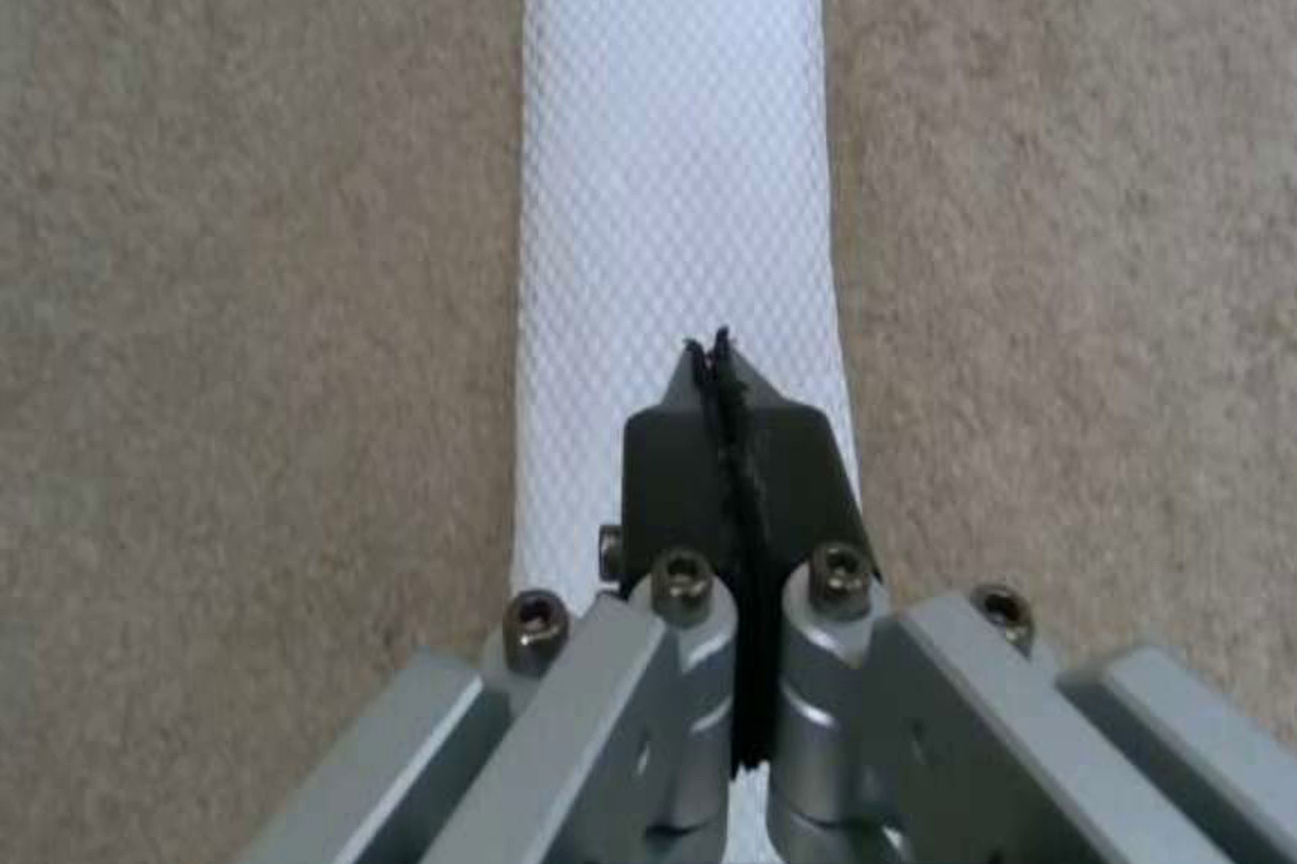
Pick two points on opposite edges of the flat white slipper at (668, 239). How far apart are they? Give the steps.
Real span ≈ 9.2 cm
Edge pixels: (519, 237), (829, 242)
Span in pixels = √((829 - 519)² + (242 - 237)²) = 310 px
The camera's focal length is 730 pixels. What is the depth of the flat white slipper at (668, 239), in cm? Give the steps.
Depth = focal length · real span / span in pixels = 730 · 9.2 / 310 = 21.7 cm
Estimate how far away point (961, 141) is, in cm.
24.2
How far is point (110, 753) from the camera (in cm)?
17.6
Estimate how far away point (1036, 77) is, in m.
0.246
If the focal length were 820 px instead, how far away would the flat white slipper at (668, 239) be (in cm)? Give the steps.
Depth = focal length · real span / span in pixels = 820 · 9.2 / 310 = 24.3 cm
